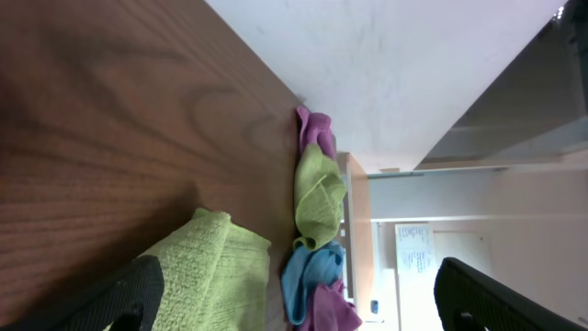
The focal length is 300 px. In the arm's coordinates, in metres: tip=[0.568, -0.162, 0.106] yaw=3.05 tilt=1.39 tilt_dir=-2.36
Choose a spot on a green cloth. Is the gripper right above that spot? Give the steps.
Green cloth: at (319, 185)
Spot straight below the gripper: (33, 273)
Error right in the picture ≈ 0.383 m
Error up in the picture ≈ 0.166 m
Picture right, in the arm's axes = (cos(yaw), sin(yaw)) = (cos(3.05), sin(3.05)) = (-0.996, 0.091)
Picture up, in the arm's axes = (-sin(yaw), cos(yaw)) = (-0.091, -0.996)
Move = error right * picture right + error up * picture up = 0.383 * (-0.996, 0.091) + 0.166 * (-0.091, -0.996) = (-0.397, -0.130) m
Target = tip + move = (0.568, -0.162) + (-0.397, -0.130) = (0.171, -0.292) m
Distance to move = sqrt((-0.397)^2 + (-0.130)^2) = 0.418 m
Lined up (within 0.02 m)? 0.418 >= 0.02, so no
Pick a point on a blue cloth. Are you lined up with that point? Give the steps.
Blue cloth: at (313, 269)
Spot straight below the gripper: (33, 273)
Error right in the picture ≈ 0.423 m
Error up in the picture ≈ 0.031 m
Picture right, in the arm's axes = (cos(yaw), sin(yaw)) = (cos(3.05), sin(3.05)) = (-0.996, 0.091)
Picture up, in the arm's axes = (-sin(yaw), cos(yaw)) = (-0.091, -0.996)
Move = error right * picture right + error up * picture up = 0.423 * (-0.996, 0.091) + 0.031 * (-0.091, -0.996) = (-0.424, 0.008) m
Target = tip + move = (0.568, -0.162) + (-0.424, 0.008) = (0.144, -0.154) m
Distance to move = sqrt((-0.424)^2 + 0.008^2) = 0.424 m
Lined up (within 0.02 m)? 0.424 >= 0.02, so no
